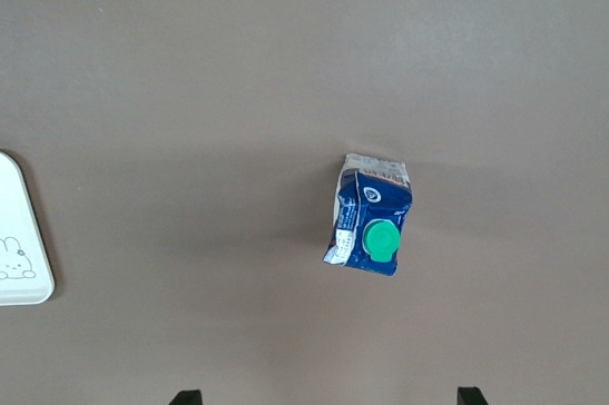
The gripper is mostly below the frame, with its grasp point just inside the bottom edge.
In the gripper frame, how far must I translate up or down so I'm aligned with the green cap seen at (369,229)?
4.3 centimetres up
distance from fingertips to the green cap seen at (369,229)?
About 21.8 centimetres
